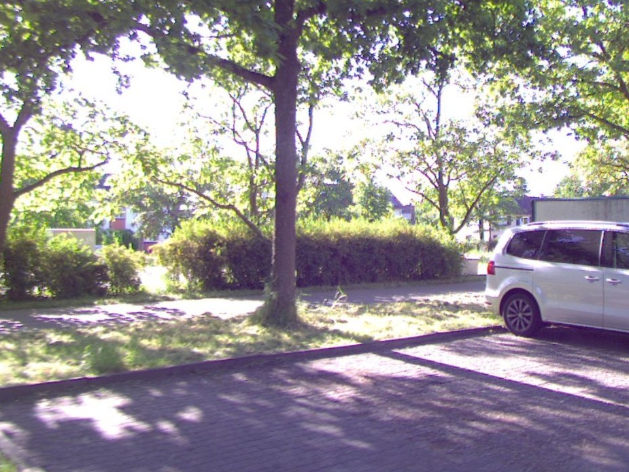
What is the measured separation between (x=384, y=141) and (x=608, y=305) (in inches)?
716

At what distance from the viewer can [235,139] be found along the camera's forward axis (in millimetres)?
21136

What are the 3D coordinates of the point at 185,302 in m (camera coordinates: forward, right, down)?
(15.60, -2.92, 1.46)

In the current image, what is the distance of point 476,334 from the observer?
9.99 m

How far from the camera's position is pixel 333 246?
68.1 feet

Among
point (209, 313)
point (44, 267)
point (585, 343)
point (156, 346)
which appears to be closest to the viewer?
point (156, 346)

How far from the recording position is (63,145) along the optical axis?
1698 centimetres

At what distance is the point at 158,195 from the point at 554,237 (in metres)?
47.9

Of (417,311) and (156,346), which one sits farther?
(417,311)

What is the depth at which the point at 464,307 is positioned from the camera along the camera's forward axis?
42.7 feet

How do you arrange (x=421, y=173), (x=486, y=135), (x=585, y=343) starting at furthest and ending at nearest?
(x=421, y=173)
(x=486, y=135)
(x=585, y=343)

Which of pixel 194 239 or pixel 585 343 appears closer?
pixel 585 343

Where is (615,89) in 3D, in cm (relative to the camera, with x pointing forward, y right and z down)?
(1957, 894, -419)

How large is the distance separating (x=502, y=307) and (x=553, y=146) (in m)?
14.9

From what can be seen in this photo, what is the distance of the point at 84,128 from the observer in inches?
655

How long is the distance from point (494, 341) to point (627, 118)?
49.5 ft

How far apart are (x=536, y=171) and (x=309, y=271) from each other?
29.6ft

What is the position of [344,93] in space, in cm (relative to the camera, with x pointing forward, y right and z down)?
(1974, 90, -401)

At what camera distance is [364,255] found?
21376 mm

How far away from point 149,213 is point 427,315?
47768 mm

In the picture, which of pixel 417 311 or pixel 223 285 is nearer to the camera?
pixel 417 311

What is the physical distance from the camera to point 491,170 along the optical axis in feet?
69.9

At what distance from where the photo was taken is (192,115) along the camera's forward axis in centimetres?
2139
